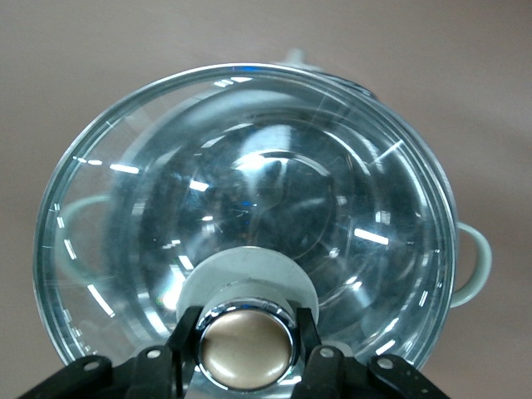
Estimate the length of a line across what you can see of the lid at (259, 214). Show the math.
Actual span ≈ 24.4 cm
Edges: (39, 214), (452, 215)
Span in the image = √((452 − 39)² + (215 − 214)²) = 413 px
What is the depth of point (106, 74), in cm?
30.4
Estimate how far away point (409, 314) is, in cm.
21.3
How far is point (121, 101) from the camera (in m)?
0.170
